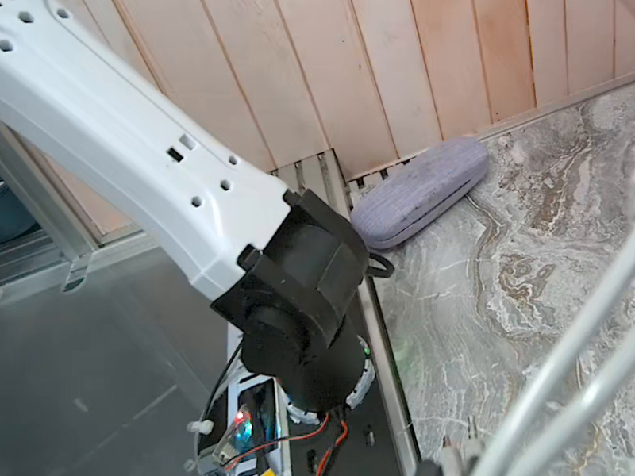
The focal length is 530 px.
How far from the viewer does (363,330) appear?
452 millimetres

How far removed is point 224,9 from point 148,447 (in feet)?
1.273

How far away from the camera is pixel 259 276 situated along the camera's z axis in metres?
0.303

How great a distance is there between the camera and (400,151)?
2.271 ft

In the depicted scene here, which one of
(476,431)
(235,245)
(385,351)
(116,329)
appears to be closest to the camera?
(235,245)

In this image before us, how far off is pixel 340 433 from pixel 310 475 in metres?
0.030

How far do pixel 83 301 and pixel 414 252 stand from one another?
1.124 ft

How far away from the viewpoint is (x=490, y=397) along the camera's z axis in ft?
1.213

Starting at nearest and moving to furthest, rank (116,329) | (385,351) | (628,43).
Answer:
(385,351) → (116,329) → (628,43)

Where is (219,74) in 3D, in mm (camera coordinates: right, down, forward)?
(-102, -171, 618)

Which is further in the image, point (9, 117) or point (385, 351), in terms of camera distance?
point (385, 351)

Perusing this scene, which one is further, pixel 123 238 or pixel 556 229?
pixel 123 238

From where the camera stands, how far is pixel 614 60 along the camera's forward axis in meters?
0.634

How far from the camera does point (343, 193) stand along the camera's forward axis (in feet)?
2.012

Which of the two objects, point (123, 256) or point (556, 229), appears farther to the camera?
point (123, 256)

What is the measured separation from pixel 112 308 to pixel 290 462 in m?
0.279

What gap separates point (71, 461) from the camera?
47.9cm

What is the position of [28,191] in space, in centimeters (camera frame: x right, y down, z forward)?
(-28.7, -5.0, 64.4)

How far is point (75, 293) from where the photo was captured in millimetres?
640

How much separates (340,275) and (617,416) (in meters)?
0.200

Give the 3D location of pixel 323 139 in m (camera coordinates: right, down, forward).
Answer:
(0.011, -0.116, 0.674)

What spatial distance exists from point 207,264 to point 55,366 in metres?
0.319

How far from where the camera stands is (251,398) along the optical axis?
454 mm
